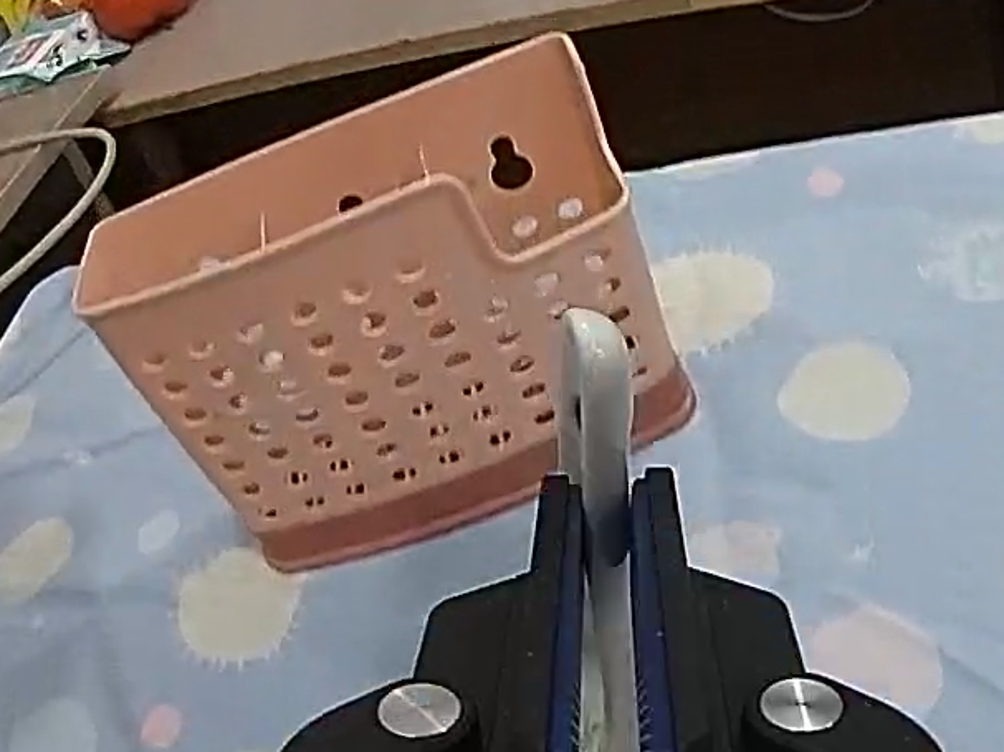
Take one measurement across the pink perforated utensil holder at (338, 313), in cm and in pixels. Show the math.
Actual size ≈ 16.0 cm
Edges: (307, 132), (464, 522)
Size in pixels = √((464 - 307)² + (522 - 132)²) = 420 px
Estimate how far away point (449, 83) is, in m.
0.355
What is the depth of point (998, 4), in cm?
74.2
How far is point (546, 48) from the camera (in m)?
0.356
